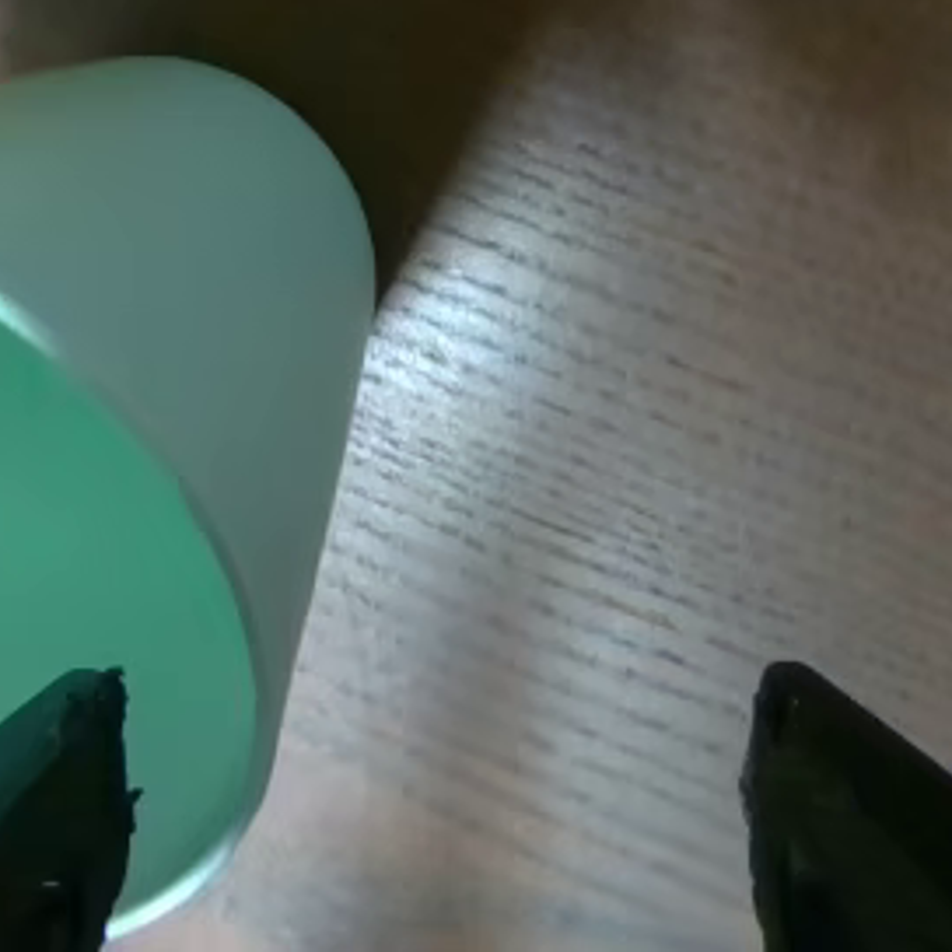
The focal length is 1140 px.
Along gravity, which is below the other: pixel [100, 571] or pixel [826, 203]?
pixel [826, 203]
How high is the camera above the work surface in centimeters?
14.6 cm
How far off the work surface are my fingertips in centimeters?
7.4 cm
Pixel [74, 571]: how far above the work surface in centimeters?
4.1 cm
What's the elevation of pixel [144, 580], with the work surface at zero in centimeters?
4.2 cm
